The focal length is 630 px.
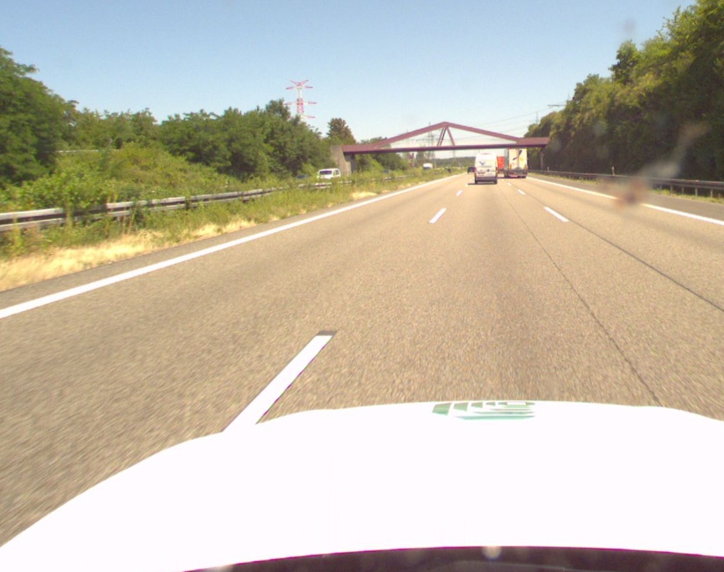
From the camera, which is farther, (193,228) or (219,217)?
(219,217)

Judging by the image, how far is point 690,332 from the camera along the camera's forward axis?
5.37 m

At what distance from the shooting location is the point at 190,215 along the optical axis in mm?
16840

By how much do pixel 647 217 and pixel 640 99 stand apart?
36.7 meters

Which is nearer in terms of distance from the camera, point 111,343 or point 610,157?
point 111,343

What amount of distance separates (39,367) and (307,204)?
19059 mm

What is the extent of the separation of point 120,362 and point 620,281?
5710 millimetres

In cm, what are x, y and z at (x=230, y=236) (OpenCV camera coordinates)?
(-283, -119, 1508)

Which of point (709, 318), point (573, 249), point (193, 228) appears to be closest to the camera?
point (709, 318)

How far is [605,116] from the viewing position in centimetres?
6028

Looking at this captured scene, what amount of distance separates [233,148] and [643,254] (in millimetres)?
76226

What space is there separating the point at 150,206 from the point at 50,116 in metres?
42.0

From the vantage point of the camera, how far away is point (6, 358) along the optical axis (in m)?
5.99

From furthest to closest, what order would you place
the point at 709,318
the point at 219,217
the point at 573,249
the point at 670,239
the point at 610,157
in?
the point at 610,157 → the point at 219,217 → the point at 670,239 → the point at 573,249 → the point at 709,318

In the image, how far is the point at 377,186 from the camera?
42879 millimetres

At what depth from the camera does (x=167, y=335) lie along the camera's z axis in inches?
251

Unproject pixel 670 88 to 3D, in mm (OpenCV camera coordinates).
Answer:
(21348, -13200, 39360)

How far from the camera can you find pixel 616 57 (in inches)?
2250

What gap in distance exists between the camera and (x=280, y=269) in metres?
10.1

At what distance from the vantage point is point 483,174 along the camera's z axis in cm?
5232

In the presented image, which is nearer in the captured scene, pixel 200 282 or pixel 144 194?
pixel 200 282

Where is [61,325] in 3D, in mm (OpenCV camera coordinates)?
(-2880, 300, 7113)

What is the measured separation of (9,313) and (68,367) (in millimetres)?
2755
